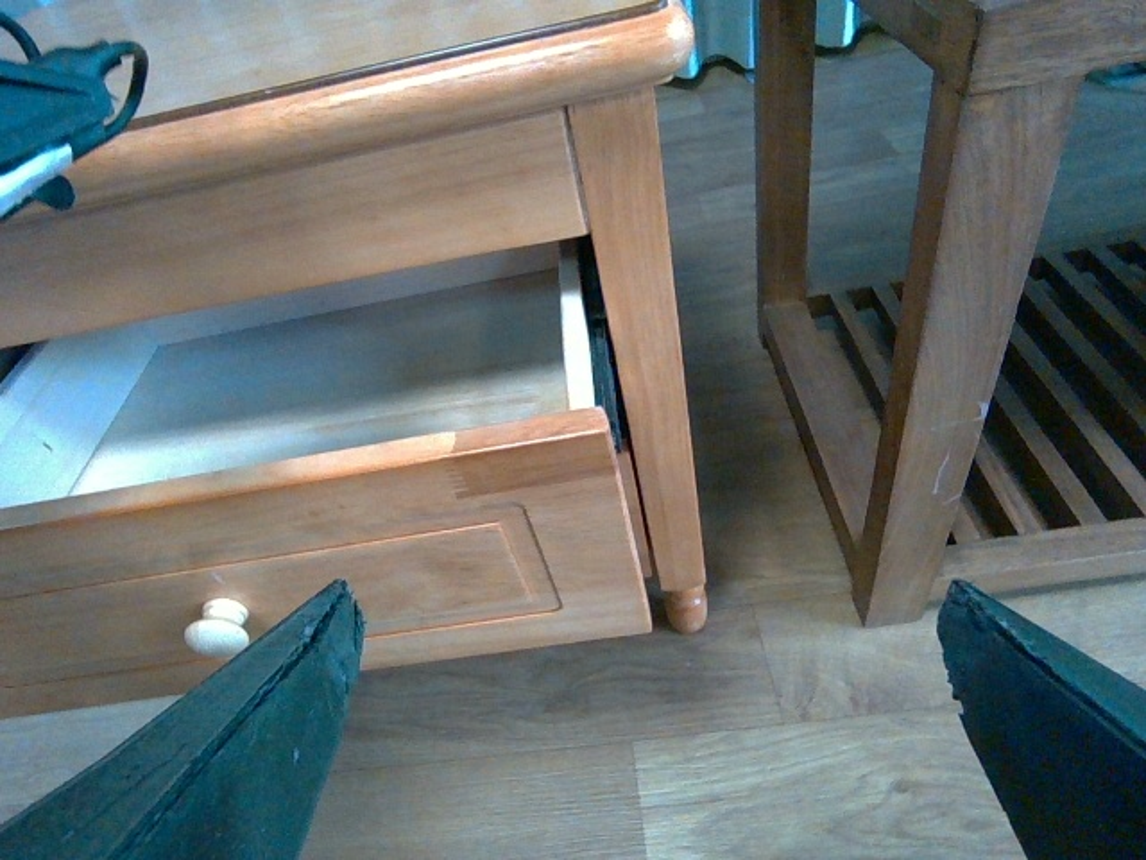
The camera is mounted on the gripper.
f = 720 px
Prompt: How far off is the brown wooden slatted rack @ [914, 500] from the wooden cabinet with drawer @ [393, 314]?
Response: 38.9 centimeters

